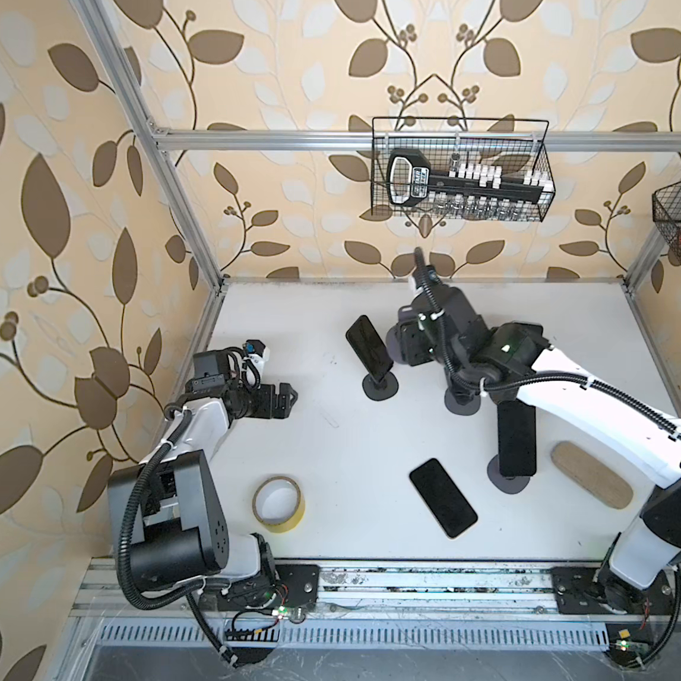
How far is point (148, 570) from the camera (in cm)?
43.0
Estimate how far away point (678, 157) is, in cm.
97.6
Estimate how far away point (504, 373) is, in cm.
51.1
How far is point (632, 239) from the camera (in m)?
1.16
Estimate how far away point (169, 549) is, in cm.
43.7
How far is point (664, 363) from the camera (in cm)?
110.5
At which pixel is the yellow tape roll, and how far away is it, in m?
(281, 528), 0.826 m
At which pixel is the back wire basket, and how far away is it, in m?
(480, 169), 0.825 m
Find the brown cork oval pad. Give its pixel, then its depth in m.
(576, 467), 0.854 m
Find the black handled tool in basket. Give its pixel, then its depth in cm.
(411, 180), 85.8 cm
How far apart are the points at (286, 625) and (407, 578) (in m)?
0.21
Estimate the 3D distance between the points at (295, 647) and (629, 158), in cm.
115.4
